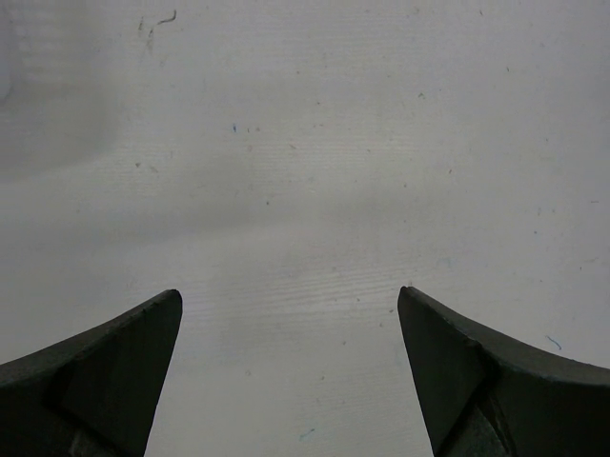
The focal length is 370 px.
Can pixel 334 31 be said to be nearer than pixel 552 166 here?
Yes

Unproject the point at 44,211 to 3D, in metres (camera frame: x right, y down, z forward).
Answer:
(-0.195, -0.014, 0.269)

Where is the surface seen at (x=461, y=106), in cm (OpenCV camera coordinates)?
(13.1, -10.9, 32.1)

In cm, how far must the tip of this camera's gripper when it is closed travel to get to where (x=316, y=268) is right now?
16.5

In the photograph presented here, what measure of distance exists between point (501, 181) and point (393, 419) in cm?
24.1

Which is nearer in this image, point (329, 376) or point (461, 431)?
point (461, 431)

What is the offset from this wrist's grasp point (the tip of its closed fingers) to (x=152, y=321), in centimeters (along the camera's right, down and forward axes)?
(-4.3, 0.4, -3.0)

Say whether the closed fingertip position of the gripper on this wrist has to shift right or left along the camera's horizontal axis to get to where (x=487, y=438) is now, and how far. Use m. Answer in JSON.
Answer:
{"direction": "right", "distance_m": 0.046}

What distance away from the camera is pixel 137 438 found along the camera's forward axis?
0.352ft

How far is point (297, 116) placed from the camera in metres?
0.30

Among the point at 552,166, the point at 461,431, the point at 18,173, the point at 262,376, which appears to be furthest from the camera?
the point at 552,166

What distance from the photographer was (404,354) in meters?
0.34

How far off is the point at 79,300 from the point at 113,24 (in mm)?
205

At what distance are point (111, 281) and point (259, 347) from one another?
128mm

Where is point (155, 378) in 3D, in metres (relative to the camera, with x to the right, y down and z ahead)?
(-0.051, 0.048, 0.121)

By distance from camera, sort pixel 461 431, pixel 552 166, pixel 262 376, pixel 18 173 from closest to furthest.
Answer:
pixel 461 431, pixel 18 173, pixel 262 376, pixel 552 166

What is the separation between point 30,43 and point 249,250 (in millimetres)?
211

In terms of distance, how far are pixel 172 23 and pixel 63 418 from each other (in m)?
0.28

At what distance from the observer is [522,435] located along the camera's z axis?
0.07 m

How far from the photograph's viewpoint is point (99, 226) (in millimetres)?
277

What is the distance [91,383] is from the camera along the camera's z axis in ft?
0.28

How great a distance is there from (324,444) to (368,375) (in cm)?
7.4

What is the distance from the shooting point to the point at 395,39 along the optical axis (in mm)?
304

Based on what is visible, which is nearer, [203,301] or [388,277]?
[203,301]

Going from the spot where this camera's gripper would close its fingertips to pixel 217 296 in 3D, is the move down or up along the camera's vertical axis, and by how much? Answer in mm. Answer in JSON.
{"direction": "down", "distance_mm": 28}

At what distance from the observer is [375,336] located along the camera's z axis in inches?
12.98

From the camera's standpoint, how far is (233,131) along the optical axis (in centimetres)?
28.8
